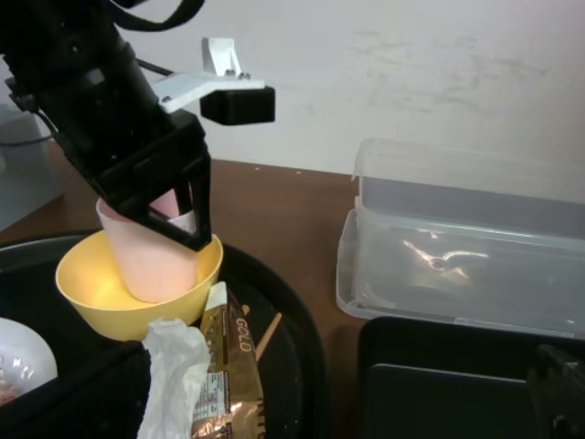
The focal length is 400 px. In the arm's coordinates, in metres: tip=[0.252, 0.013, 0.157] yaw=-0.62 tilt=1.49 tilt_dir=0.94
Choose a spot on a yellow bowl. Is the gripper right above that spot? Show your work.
Yellow bowl: at (84, 287)
Where the gripper would land: below the picture
Error right in the picture ≈ -0.188 m
Error up in the picture ≈ 0.179 m
Picture right, in the arm's axes = (cos(yaw), sin(yaw)) = (cos(-0.62), sin(-0.62)) = (0.814, -0.581)
Picture up, in the arm's axes = (-sin(yaw), cos(yaw)) = (0.581, 0.814)
Move = error right × picture right + error up × picture up = -0.188 × (0.814, -0.581) + 0.179 × (0.581, 0.814) = (-0.049, 0.255) m
Goal = tip + move = (0.252, 0.013) + (-0.049, 0.255) = (0.203, 0.268) m
Distance to move = √((-0.049)² + 0.255²) = 0.260 m
Lined up (within 0.02 m)? 0.260 ≥ 0.02, so no
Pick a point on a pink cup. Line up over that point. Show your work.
Pink cup: at (145, 264)
Where the gripper would land: below the picture
Error right in the picture ≈ -0.134 m
Error up in the picture ≈ 0.174 m
Picture right, in the arm's axes = (cos(yaw), sin(yaw)) = (cos(-0.62), sin(-0.62)) = (0.814, -0.581)
Picture up, in the arm's axes = (-sin(yaw), cos(yaw)) = (0.581, 0.814)
Move = error right × picture right + error up × picture up = -0.134 × (0.814, -0.581) + 0.174 × (0.581, 0.814) = (-0.008, 0.219) m
Goal = tip + move = (0.252, 0.013) + (-0.008, 0.219) = (0.244, 0.232) m
Distance to move = √((-0.008)² + 0.219²) = 0.219 m
Lined up to begin with (within 0.02 m)? 0.219 ≥ 0.02, so no
